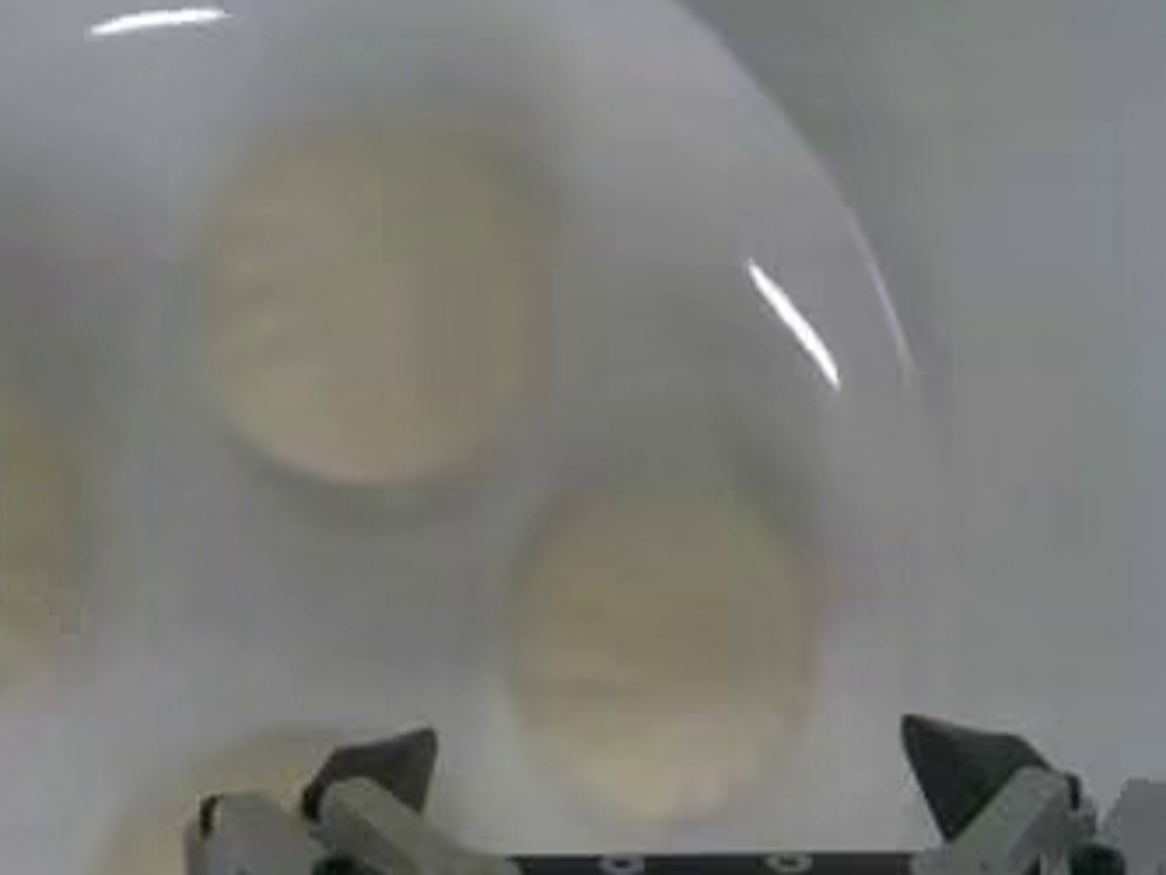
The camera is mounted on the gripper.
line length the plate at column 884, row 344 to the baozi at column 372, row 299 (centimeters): 13.1
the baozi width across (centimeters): 7.7
